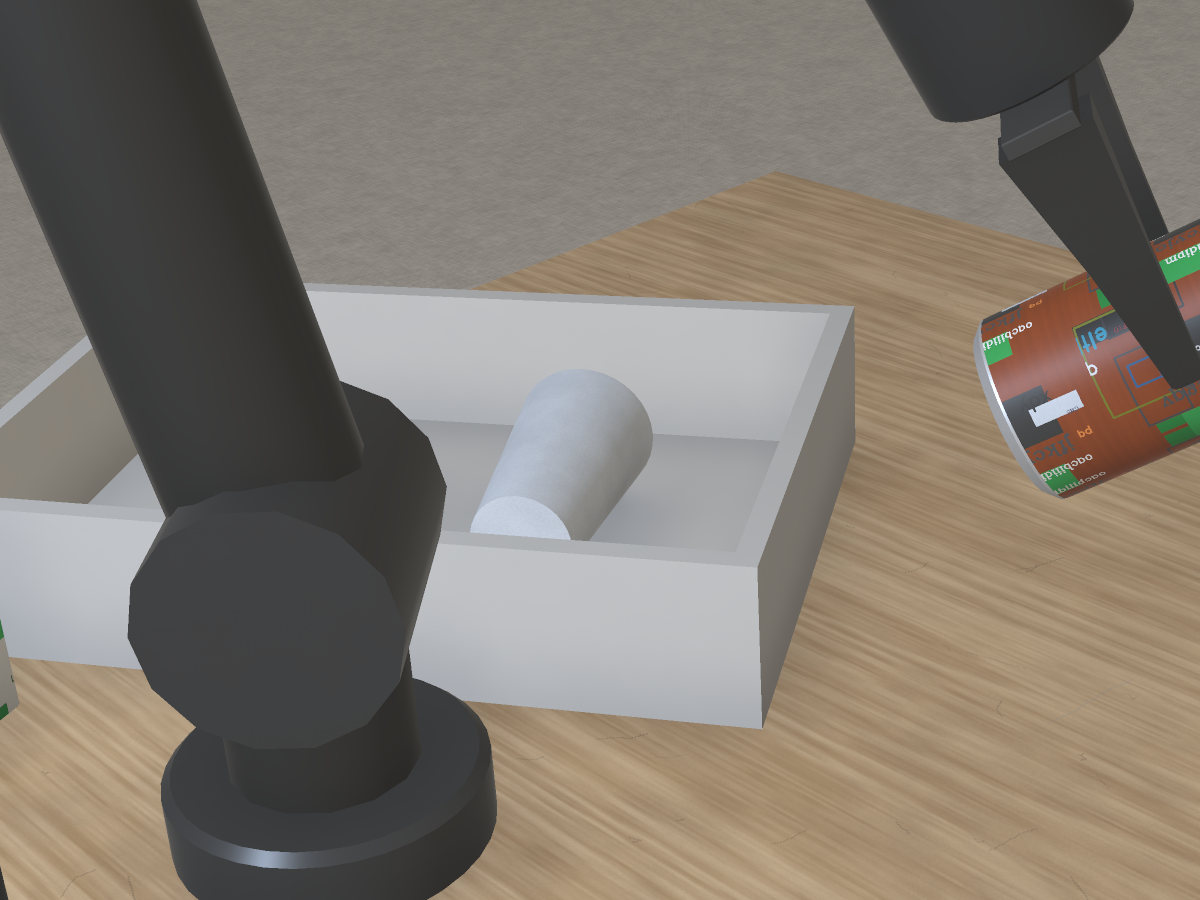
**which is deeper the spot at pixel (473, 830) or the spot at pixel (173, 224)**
The spot at pixel (473, 830).

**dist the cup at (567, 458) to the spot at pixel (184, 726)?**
20.4 cm.

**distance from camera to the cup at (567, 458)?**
90.7 cm.

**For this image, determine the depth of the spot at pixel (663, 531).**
95.8 cm.

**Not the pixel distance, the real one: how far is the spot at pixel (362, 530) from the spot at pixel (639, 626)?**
17.4 cm.

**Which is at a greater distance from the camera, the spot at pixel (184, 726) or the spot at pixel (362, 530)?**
The spot at pixel (184, 726).

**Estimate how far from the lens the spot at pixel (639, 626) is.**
80.6 cm.

